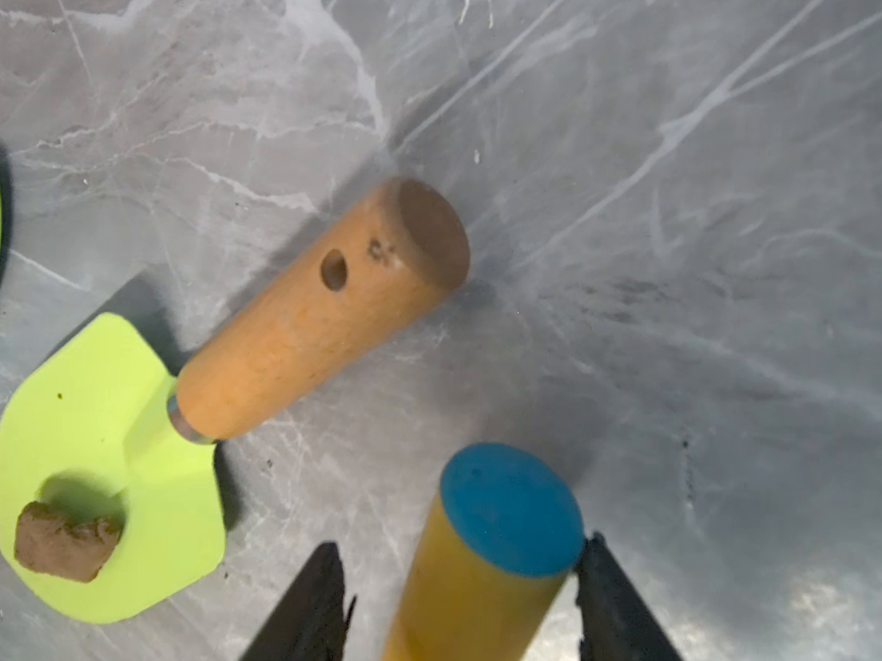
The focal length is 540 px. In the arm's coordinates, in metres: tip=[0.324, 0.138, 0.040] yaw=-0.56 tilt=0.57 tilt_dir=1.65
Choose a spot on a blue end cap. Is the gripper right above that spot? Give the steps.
Blue end cap: pixel (510, 512)
Where the gripper would land: (465, 573)
Offset right in the image ≈ 0.009 m
Offset up in the image ≈ 0.014 m
Image right, in the arm's axes = (cos(yaw), sin(yaw)) = (cos(-0.56), sin(-0.56)) = (0.847, -0.531)
Image up, in the arm's axes = (-sin(yaw), cos(yaw)) = (0.531, 0.847)
Move = offset right · image right + offset up · image up = 0.009 · (0.847, -0.531) + 0.014 · (0.531, 0.847) = (0.015, 0.007) m
New position = tip + move = (0.324, 0.138) + (0.015, 0.007) = (0.339, 0.145) m
Distance to move = √(0.015² + 0.007²) = 0.017 m
Lined up (within 0.02 m)? 0.017 < 0.02, so yes
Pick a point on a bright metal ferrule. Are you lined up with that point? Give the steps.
Bright metal ferrule: pixel (187, 429)
Where the gripper would land: (465, 573)
Offset right in the image ≈ -0.075 m
Offset up in the image ≈ 0.013 m
Image right, in the arm's axes = (cos(yaw), sin(yaw)) = (cos(-0.56), sin(-0.56)) = (0.847, -0.531)
Image up, in the arm's axes = (-sin(yaw), cos(yaw)) = (0.531, 0.847)
Move = offset right · image right + offset up · image up = -0.075 · (0.847, -0.531) + 0.013 · (0.531, 0.847) = (-0.057, 0.051) m
New position = tip + move = (0.324, 0.138) + (-0.057, 0.051) = (0.267, 0.189) m
Distance to move = √((-0.057)² + 0.051²) = 0.076 m
Lined up (within 0.02 m)? 0.076 ≥ 0.02, so no
